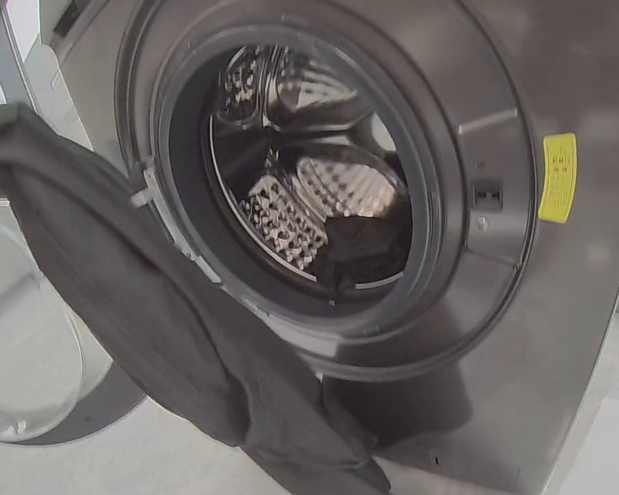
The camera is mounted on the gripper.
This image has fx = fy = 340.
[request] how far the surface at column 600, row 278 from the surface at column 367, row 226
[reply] Approximately 29.1 centimetres.
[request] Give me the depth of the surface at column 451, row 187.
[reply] Approximately 22.8 centimetres.
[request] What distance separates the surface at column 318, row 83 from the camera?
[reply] Approximately 56.8 centimetres.
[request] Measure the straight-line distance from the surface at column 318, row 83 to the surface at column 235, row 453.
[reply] Approximately 70.6 centimetres.
